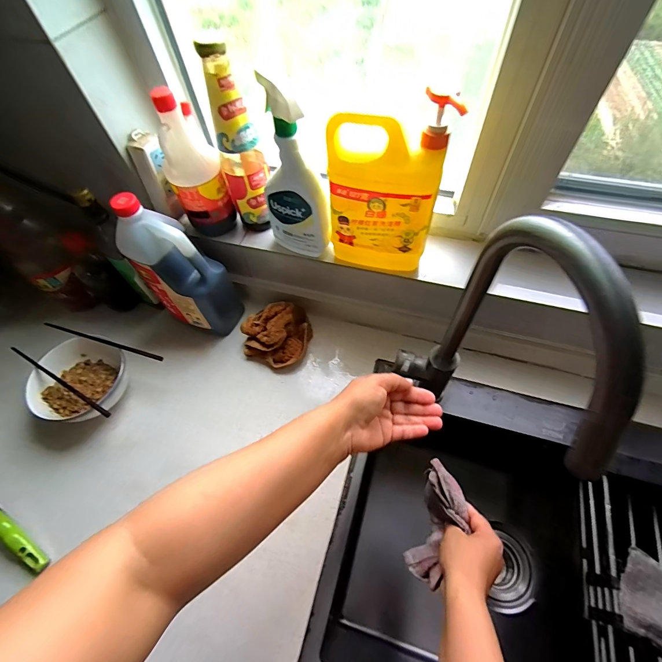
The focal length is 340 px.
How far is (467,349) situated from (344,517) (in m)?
0.368

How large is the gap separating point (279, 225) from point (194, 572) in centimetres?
47.6

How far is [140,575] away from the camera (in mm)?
243

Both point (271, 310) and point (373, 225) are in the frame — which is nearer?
point (373, 225)

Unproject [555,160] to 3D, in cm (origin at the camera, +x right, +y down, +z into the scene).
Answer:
(28.4, -21.6, 43.5)

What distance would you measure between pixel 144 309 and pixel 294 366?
363 millimetres

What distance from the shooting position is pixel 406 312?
0.734m

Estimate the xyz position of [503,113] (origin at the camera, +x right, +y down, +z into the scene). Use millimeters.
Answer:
(210, -265, 419)

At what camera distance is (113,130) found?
1.664 feet

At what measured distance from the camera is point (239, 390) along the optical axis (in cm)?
63.2

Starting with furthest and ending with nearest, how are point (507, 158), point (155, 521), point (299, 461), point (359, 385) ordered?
1. point (507, 158)
2. point (359, 385)
3. point (299, 461)
4. point (155, 521)

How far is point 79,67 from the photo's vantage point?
1.484 ft

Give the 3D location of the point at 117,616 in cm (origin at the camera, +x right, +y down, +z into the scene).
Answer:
(-13.9, 18.6, 22.4)

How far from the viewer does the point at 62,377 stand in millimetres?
623

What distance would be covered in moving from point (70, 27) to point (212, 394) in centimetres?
55.3

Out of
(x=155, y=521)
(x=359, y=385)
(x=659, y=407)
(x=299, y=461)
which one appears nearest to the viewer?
(x=155, y=521)

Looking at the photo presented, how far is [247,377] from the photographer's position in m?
0.643

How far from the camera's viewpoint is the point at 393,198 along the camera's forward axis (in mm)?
442

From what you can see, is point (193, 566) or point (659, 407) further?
point (659, 407)

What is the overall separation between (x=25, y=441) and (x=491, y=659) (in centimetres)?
74.2

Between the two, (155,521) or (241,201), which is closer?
(155,521)

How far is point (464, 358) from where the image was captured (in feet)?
2.147

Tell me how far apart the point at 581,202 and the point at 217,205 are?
57.3 cm
